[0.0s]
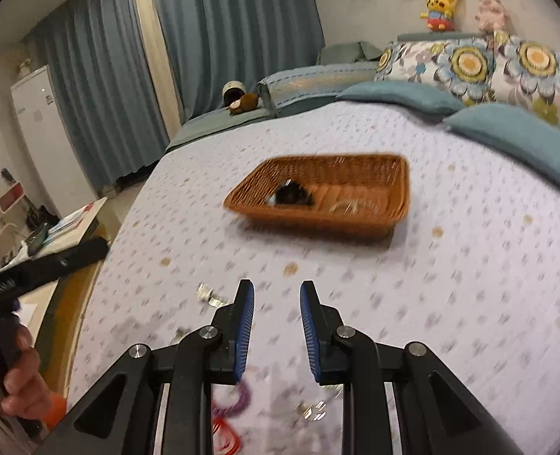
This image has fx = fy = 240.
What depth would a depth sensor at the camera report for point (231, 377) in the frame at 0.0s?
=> 6.3cm or so.
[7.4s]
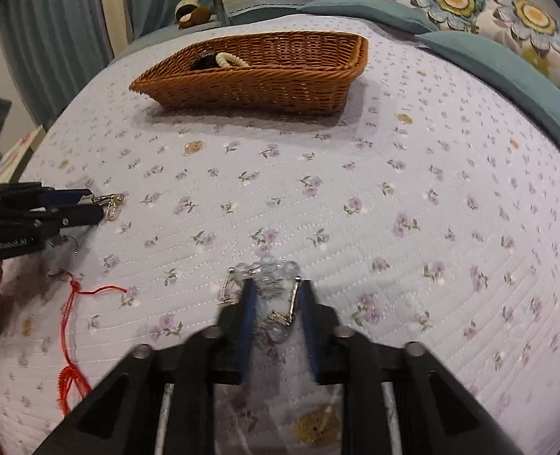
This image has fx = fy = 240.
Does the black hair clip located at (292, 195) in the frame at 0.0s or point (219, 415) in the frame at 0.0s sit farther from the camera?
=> My answer is the black hair clip located at (292, 195) in the frame at 0.0s.
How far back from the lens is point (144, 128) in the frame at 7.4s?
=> It's roughly 24.2cm from the lens.
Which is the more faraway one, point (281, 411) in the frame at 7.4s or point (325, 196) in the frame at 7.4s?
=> Looks like point (325, 196) in the frame at 7.4s.
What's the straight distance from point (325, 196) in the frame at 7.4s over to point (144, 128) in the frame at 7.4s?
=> They're about 23.7cm apart.
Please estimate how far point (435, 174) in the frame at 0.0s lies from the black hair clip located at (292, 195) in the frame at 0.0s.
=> Roughly 33.1cm.
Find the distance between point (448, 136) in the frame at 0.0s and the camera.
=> Close to 53.3cm.
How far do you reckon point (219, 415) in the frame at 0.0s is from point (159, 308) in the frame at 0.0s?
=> Approximately 17.7cm.
